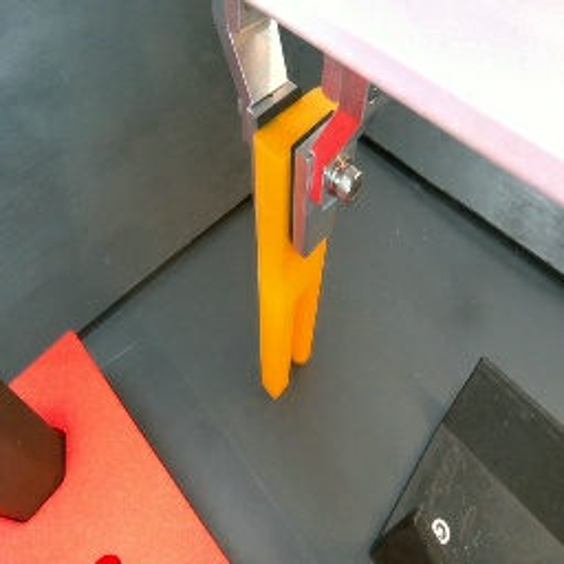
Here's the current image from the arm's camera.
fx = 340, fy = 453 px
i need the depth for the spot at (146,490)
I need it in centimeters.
15.9 centimeters
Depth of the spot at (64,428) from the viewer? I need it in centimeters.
17.2 centimeters
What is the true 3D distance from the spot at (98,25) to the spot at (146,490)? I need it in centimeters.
23.8 centimeters
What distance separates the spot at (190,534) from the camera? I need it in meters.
0.151 meters
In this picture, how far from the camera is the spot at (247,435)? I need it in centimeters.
22.1 centimeters
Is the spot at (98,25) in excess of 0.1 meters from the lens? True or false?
True
